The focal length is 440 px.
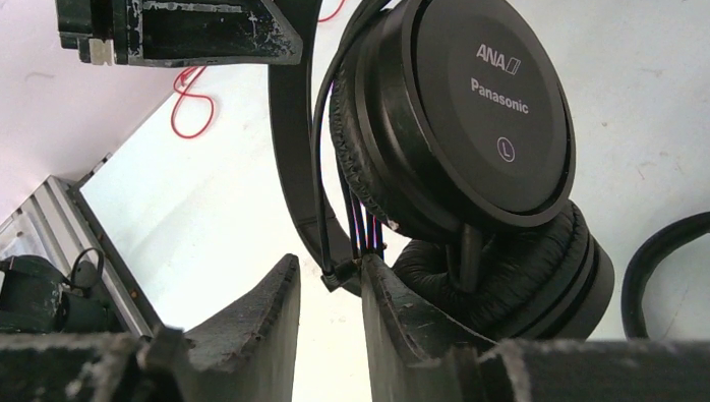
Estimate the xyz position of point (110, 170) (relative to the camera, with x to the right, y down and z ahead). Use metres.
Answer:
(-0.369, -0.046, 0.639)

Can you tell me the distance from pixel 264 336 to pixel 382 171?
61 mm

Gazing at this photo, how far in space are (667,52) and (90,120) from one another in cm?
76.4

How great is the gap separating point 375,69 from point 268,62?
100 mm

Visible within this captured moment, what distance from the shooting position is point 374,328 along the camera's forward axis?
0.104 meters

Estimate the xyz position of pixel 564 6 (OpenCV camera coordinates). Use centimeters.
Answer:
(23.1, -21.6, 50.0)

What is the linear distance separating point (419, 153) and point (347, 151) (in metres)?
0.022

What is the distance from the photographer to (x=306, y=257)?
18.29 inches

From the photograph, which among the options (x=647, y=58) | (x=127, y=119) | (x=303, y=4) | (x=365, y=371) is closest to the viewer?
(x=303, y=4)

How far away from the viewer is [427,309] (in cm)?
9.6

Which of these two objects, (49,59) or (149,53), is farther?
(49,59)

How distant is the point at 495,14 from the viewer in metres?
0.150

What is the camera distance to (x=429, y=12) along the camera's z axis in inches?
5.29

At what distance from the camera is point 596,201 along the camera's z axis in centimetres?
39.7

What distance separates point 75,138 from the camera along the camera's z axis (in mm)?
676

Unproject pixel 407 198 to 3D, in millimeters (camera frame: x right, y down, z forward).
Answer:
(15, -1, 125)

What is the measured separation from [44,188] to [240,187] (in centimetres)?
37.7

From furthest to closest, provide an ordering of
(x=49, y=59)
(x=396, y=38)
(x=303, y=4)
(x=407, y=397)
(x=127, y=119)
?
(x=127, y=119) → (x=49, y=59) → (x=303, y=4) → (x=396, y=38) → (x=407, y=397)

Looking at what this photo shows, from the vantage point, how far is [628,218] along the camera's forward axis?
0.382 metres

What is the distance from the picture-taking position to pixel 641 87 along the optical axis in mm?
430

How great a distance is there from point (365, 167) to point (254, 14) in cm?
11.2

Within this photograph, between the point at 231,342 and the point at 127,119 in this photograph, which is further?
the point at 127,119

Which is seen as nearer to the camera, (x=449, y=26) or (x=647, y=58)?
(x=449, y=26)
